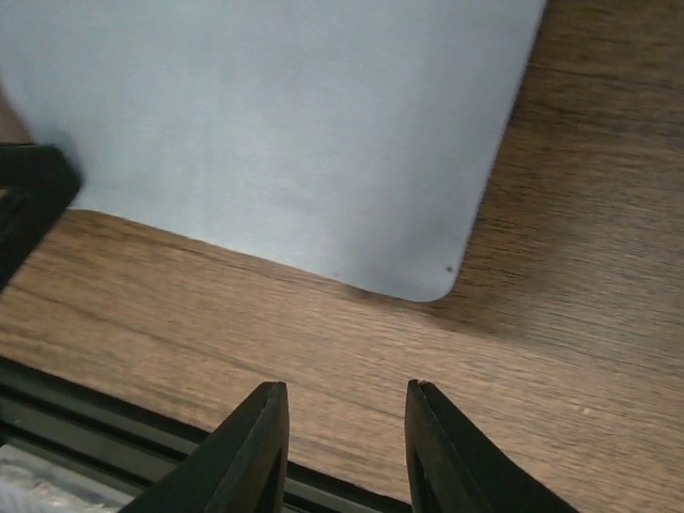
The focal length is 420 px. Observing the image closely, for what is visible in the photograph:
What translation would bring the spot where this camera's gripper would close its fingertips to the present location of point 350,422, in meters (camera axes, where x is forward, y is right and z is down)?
(0.045, 0.002, 0.022)

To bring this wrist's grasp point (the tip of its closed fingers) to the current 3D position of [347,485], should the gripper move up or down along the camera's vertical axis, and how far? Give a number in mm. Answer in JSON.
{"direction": "down", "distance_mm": 52}

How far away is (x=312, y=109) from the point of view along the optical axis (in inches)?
3.94

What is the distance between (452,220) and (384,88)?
35 millimetres

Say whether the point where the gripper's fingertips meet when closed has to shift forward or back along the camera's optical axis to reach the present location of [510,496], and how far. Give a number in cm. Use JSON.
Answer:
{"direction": "back", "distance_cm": 4.3}

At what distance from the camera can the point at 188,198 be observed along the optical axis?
121 millimetres

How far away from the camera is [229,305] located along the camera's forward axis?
0.442ft

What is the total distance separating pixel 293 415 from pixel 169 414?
58 mm

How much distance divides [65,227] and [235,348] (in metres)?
0.072

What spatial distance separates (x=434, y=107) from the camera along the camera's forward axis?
3.61 inches

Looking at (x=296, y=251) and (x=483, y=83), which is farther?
(x=296, y=251)

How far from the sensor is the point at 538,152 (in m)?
0.090

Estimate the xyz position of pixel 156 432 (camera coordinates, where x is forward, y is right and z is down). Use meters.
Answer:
(0.174, -0.077, 0.074)

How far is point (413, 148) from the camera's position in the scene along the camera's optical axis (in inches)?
3.81

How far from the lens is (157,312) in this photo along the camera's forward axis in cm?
14.6

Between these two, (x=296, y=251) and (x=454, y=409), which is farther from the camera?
(x=296, y=251)

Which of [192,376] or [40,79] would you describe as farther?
[192,376]

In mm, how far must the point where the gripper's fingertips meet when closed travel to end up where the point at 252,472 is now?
29

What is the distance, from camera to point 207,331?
14.2cm

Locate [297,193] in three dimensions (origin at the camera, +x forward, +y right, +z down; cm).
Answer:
(11.0, -1.1, -1.7)

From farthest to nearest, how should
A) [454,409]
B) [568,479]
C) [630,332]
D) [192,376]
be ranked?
[192,376] → [568,479] → [630,332] → [454,409]

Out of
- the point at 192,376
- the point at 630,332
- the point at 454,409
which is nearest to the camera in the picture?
the point at 454,409

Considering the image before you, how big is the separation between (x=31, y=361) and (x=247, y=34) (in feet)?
0.575

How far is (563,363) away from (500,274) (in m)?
0.031

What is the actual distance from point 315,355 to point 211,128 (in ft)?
0.242

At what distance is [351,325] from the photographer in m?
0.124

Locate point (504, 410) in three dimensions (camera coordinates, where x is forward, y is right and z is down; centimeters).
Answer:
(12.0, 4.8, 4.5)
